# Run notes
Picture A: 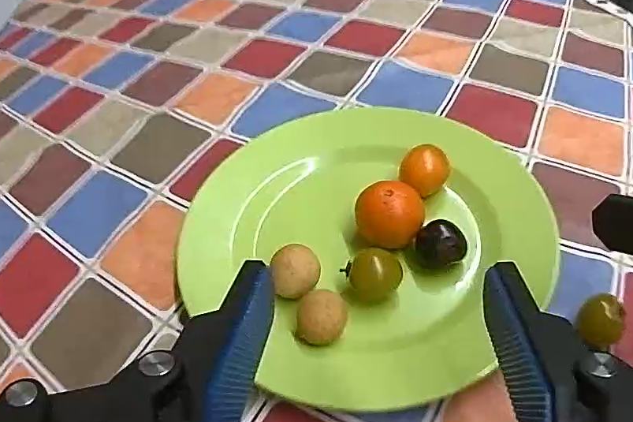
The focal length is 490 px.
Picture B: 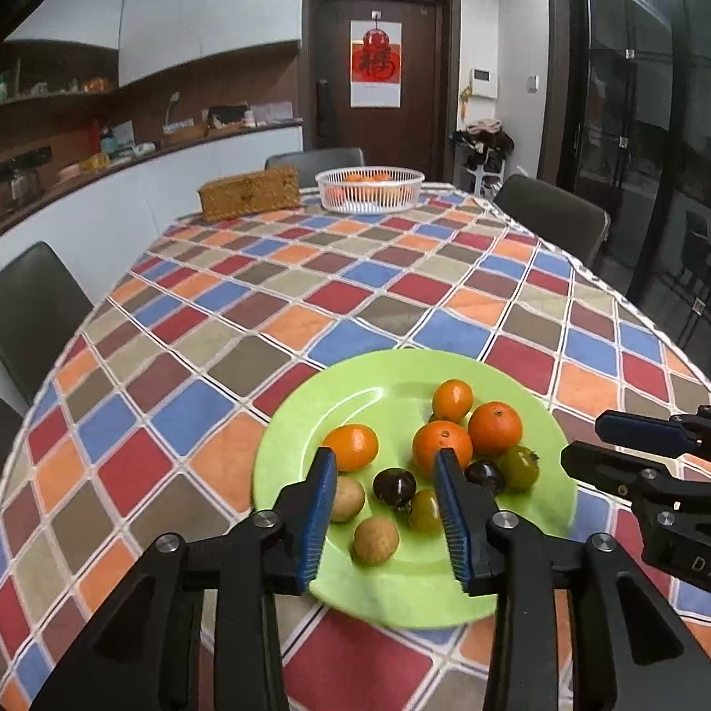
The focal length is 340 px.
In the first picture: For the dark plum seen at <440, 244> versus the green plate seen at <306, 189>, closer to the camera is the dark plum.
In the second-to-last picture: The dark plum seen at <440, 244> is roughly 3 centimetres across.
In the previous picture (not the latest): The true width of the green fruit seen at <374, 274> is 3 centimetres.
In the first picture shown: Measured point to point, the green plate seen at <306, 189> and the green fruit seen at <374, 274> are 10 centimetres apart.
